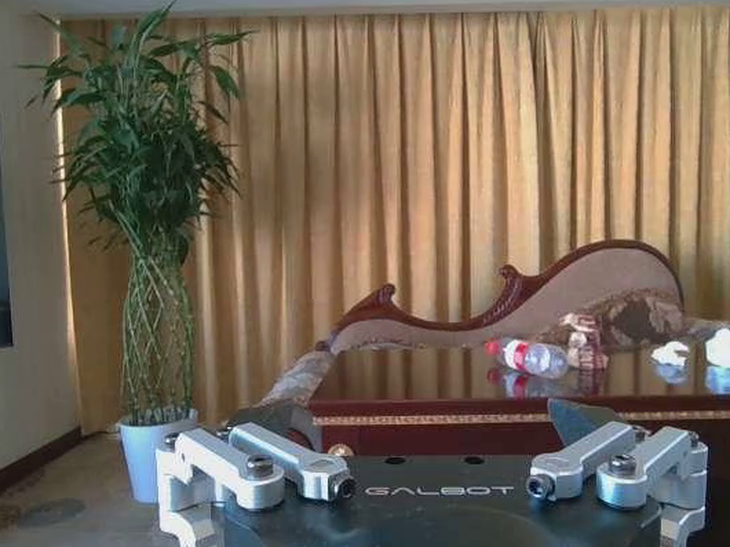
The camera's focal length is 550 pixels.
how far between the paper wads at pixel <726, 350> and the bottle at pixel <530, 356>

roughly 0.40 meters

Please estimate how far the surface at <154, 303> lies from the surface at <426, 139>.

roughly 1.64 meters

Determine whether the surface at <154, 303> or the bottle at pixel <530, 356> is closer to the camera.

the bottle at pixel <530, 356>

